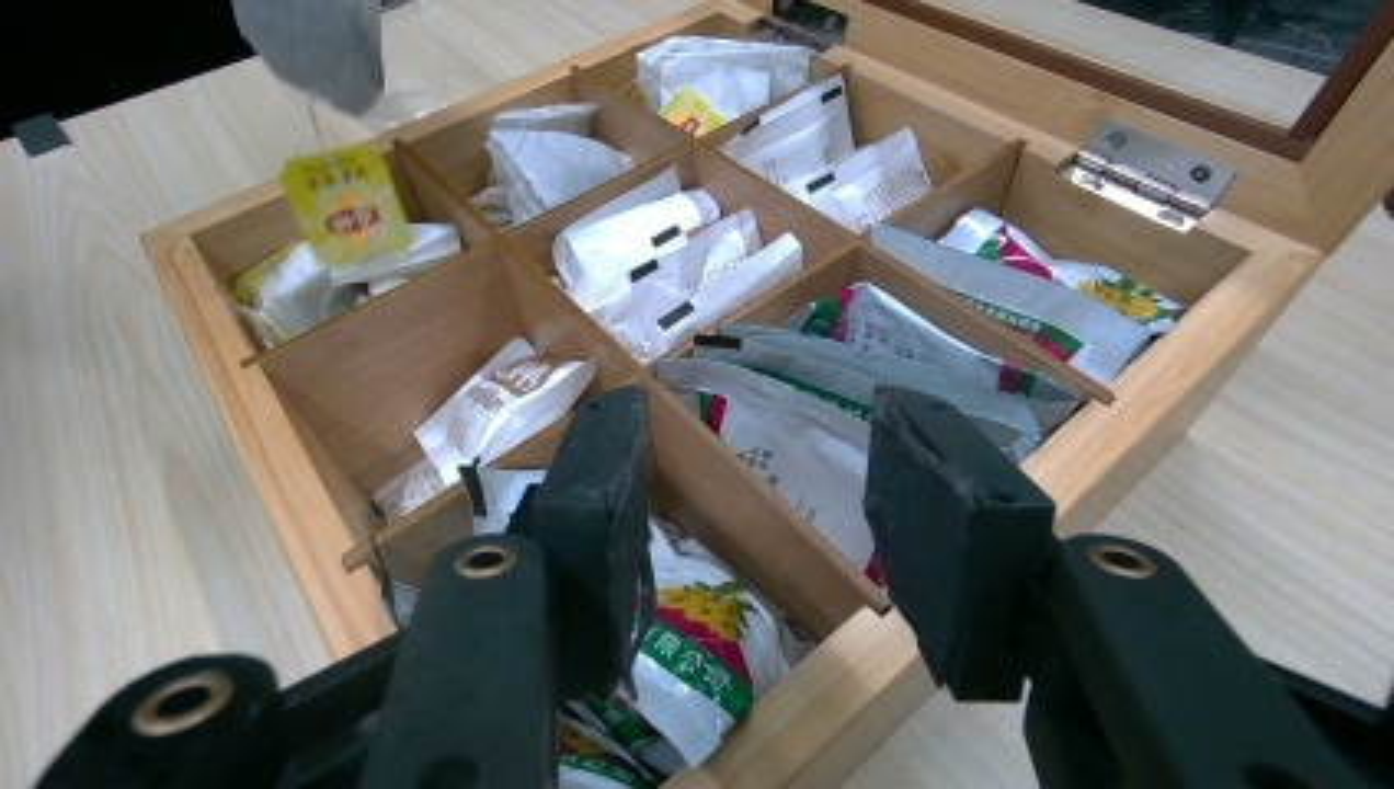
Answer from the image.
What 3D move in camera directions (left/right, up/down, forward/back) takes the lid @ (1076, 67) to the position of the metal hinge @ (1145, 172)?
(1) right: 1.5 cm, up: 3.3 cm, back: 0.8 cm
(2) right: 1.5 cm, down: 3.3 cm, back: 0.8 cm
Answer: (2) right: 1.5 cm, down: 3.3 cm, back: 0.8 cm
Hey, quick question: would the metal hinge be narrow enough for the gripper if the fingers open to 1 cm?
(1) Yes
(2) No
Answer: (2) No
